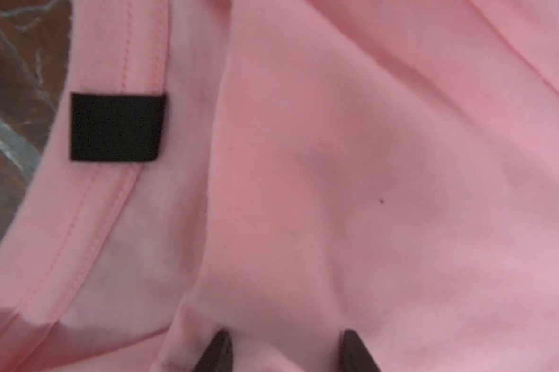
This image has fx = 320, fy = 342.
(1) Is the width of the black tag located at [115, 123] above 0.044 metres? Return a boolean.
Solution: false
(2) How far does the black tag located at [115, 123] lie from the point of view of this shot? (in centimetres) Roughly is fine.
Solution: 8 centimetres
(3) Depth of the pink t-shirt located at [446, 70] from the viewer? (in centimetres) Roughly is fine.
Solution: 8 centimetres
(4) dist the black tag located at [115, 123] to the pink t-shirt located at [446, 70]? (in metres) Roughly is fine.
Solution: 0.09 metres
